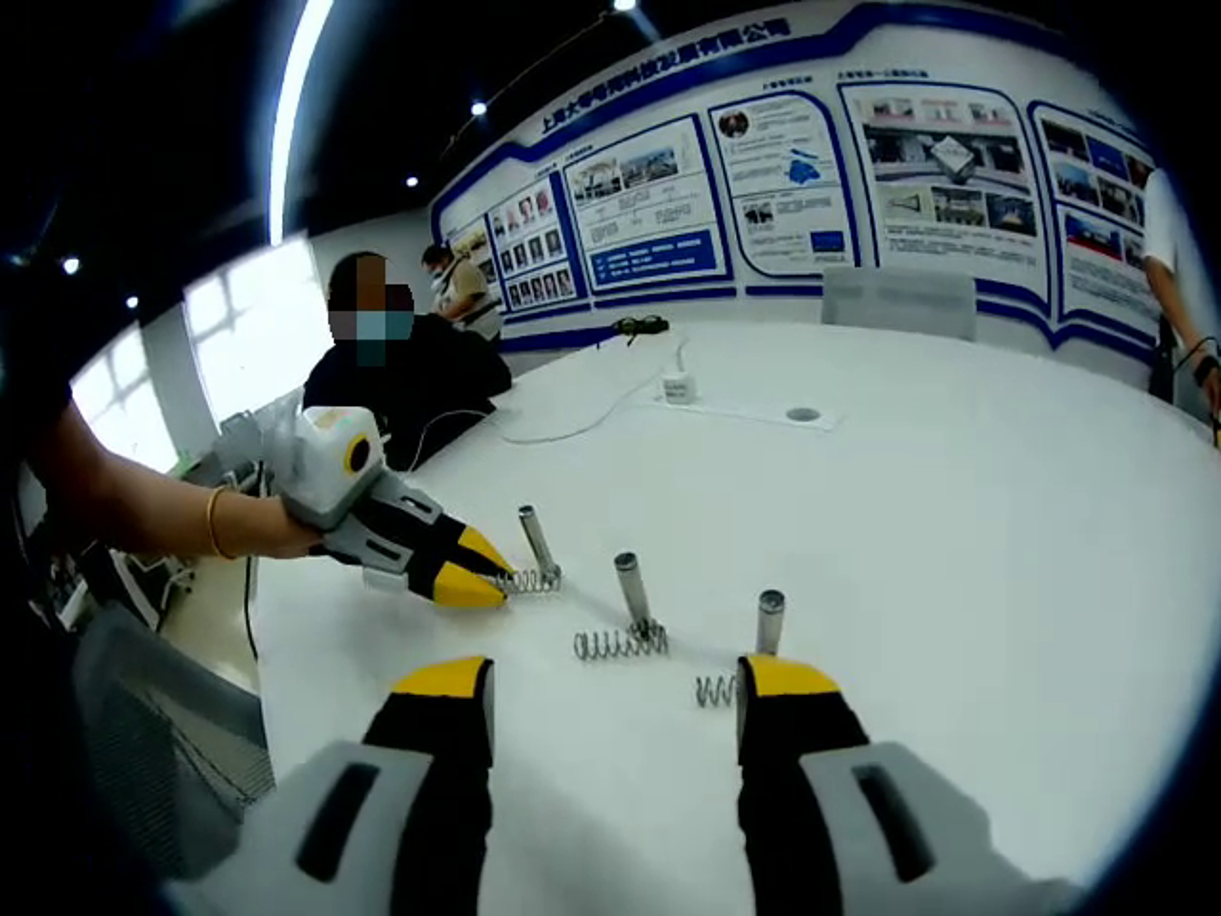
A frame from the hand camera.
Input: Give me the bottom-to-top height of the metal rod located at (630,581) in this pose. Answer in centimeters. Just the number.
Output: 5.7
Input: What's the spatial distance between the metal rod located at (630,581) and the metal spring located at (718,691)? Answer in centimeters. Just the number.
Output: 7.4
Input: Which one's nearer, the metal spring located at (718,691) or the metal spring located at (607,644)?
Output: metal spring located at (718,691)
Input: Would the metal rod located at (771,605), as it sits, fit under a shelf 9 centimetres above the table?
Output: Yep
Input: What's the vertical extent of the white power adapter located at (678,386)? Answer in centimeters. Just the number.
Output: 3.9
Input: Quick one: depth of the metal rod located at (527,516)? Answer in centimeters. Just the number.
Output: 25.8
